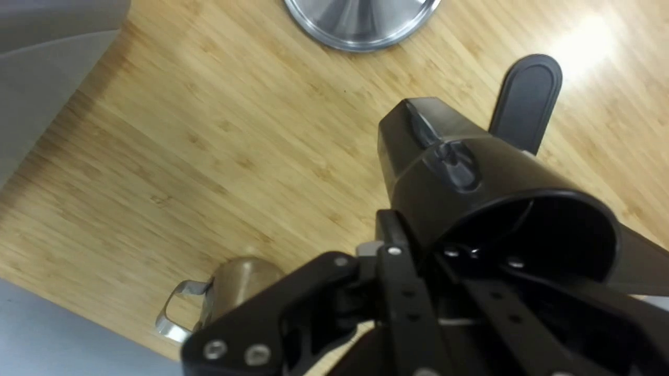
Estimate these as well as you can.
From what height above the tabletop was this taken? It's 301 mm up.
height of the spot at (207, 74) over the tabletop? It's 0 mm up.
